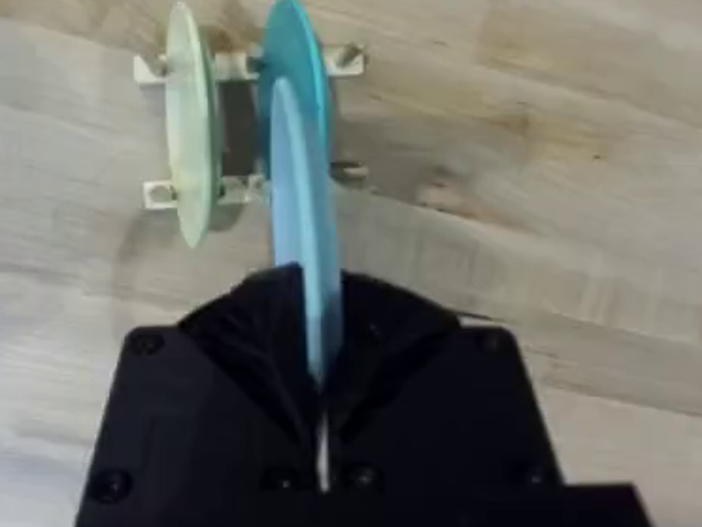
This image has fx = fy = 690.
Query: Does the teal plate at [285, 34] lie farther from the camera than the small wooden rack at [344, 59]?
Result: No.
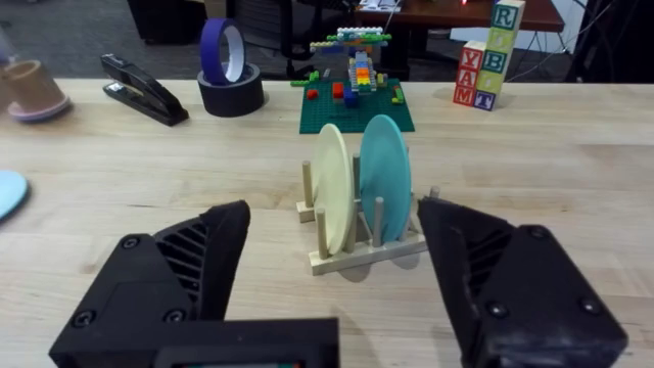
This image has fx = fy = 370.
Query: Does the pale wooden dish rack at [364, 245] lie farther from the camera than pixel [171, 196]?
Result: No.
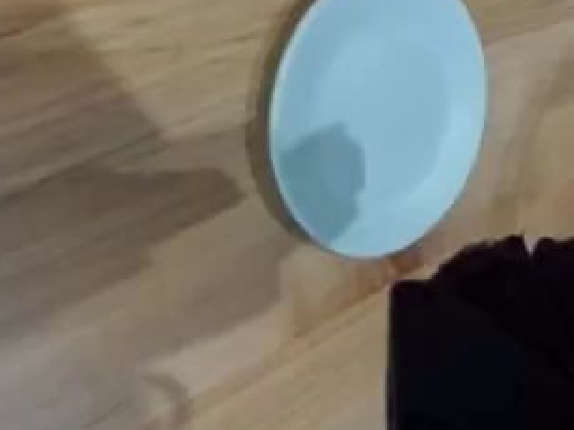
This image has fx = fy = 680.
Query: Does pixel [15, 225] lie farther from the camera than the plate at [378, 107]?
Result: No.
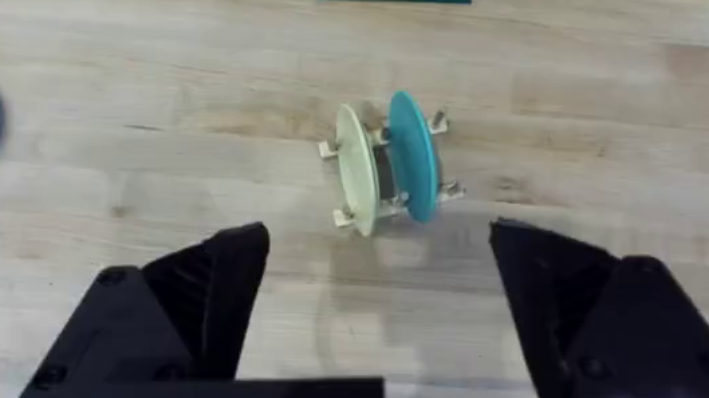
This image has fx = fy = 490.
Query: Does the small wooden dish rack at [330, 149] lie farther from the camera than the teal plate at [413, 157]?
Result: Yes.
